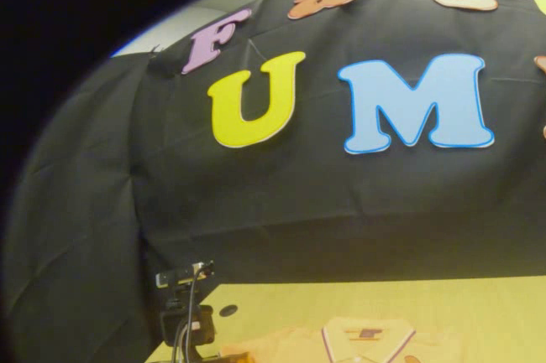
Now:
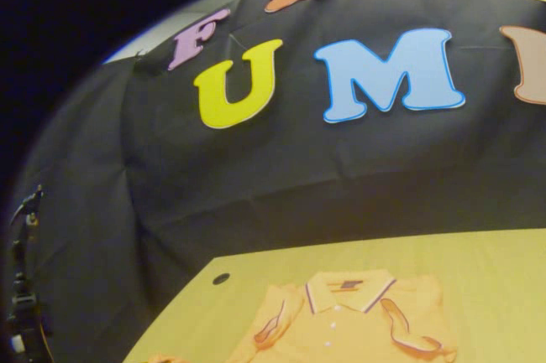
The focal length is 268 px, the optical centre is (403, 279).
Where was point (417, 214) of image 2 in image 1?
[435, 256]
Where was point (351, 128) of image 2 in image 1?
[373, 161]
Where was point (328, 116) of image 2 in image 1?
[349, 146]
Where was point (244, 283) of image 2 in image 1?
[253, 318]
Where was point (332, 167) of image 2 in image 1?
[350, 201]
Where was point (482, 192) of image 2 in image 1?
[502, 236]
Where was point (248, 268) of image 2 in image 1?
[257, 302]
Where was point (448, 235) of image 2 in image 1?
[465, 279]
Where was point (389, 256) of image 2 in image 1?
[406, 300]
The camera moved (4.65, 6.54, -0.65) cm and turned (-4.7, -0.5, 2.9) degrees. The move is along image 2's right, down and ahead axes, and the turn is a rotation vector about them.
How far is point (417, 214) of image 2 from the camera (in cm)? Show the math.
Same point in image 1: (435, 256)
Lens distortion: too large to triangulate
Depth by eye ≈ 67.2 cm
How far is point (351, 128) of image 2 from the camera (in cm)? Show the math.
Same point in image 1: (373, 161)
Lens distortion: too large to triangulate
Depth by eye ≈ 55.1 cm
